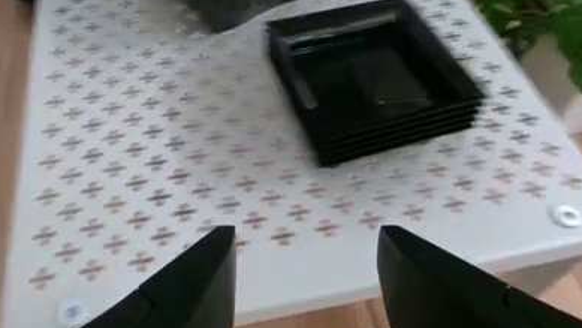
The spot at pixel (519, 116) vs the spot at pixel (283, 309): is the first one farther from the camera? Yes
Determine whether the spot at pixel (319, 201) is located at a distance greater than 9 cm from the camera. Yes
Estimate the camera's range to the spot at pixel (579, 81). Round it. ~31 cm
The spot at pixel (187, 283) and the spot at pixel (135, 204): which is further from the camera? The spot at pixel (135, 204)
Checking: how far is the spot at pixel (516, 146) from my camera right now? Round it. ~20 cm
Find the distance between the spot at pixel (516, 146) and the spot at pixel (319, 201). Round it. ~8 cm
